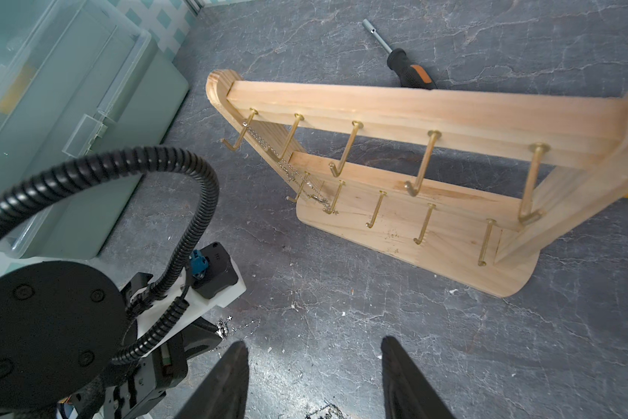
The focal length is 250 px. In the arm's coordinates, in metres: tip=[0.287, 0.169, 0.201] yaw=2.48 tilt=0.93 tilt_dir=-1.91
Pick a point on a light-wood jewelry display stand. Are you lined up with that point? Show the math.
Light-wood jewelry display stand: at (474, 235)
Going straight down, the gripper lands at: (387, 344)
Error right in the image ≈ 0.096 m
Error up in the image ≈ 0.093 m
Image right, in the arm's axes = (cos(yaw), sin(yaw)) = (cos(2.48), sin(2.48)) = (-0.789, 0.614)
Image up, in the arm's axes = (-sin(yaw), cos(yaw)) = (-0.614, -0.789)
Move = error right × image right + error up × image up = 0.096 × (-0.789, 0.614) + 0.093 × (-0.614, -0.789) = (-0.133, -0.014) m
New position = tip + move = (0.287, 0.169) + (-0.133, -0.014) = (0.154, 0.155) m
Distance to move = √((-0.133)² + (-0.014)²) = 0.134 m
Lined up (within 0.02 m)? 0.134 ≥ 0.02, so no
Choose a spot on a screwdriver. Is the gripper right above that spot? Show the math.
Screwdriver: at (412, 74)
Going straight down, the gripper lands at: (387, 344)
Error right in the image ≈ 0.066 m
Error up in the image ≈ 0.280 m
Image right, in the arm's axes = (cos(yaw), sin(yaw)) = (cos(2.48), sin(2.48)) = (-0.789, 0.614)
Image up, in the arm's axes = (-sin(yaw), cos(yaw)) = (-0.614, -0.789)
Move = error right × image right + error up × image up = 0.066 × (-0.789, 0.614) + 0.280 × (-0.614, -0.789) = (-0.224, -0.180) m
New position = tip + move = (0.287, 0.169) + (-0.224, -0.180) = (0.063, -0.011) m
Distance to move = √((-0.224)² + (-0.180)²) = 0.287 m
Lined up (within 0.02 m)? 0.287 ≥ 0.02, so no
